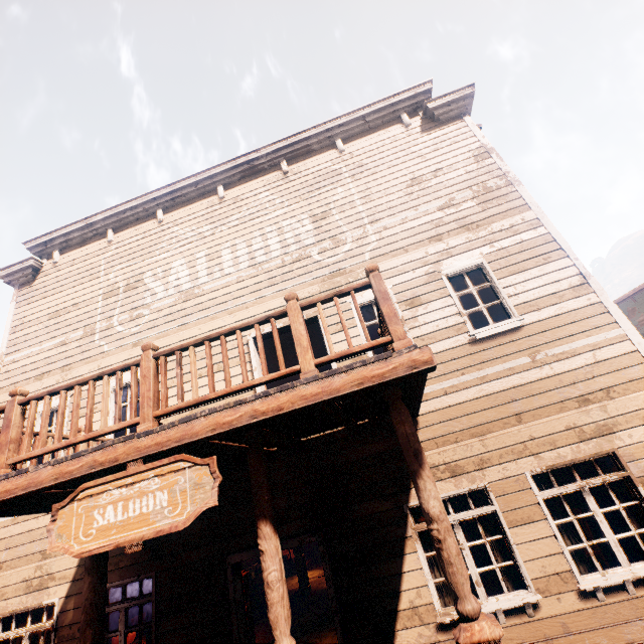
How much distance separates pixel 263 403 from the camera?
10.4 feet

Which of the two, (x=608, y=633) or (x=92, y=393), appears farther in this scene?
(x=608, y=633)

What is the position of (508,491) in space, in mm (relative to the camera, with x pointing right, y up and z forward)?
(2953, -2682, 5094)

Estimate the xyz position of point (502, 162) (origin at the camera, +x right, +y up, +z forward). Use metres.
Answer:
(4.28, 3.78, 7.63)

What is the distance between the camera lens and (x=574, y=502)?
943 cm

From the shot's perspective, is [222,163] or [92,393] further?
[222,163]

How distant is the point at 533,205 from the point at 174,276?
28.8 feet

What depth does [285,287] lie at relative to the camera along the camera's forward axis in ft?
25.0

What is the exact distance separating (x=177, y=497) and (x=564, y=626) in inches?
214

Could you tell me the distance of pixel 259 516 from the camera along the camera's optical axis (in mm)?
3262

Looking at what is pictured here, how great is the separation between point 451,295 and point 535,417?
2.62 m

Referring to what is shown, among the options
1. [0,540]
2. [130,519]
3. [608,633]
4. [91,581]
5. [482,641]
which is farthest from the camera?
[0,540]

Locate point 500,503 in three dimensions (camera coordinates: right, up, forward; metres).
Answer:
(2.81, -2.86, 5.06)

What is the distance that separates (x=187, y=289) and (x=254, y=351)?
2.81m

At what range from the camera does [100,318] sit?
28.2ft

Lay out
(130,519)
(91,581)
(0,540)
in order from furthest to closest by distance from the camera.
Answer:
(0,540) → (91,581) → (130,519)

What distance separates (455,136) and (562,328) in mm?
5570

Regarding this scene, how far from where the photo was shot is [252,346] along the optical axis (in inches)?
278

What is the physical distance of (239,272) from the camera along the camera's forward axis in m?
8.15

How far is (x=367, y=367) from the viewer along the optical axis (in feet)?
10.1

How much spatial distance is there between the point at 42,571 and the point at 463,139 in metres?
13.2

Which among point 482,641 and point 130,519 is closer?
point 482,641

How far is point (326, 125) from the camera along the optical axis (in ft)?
30.1
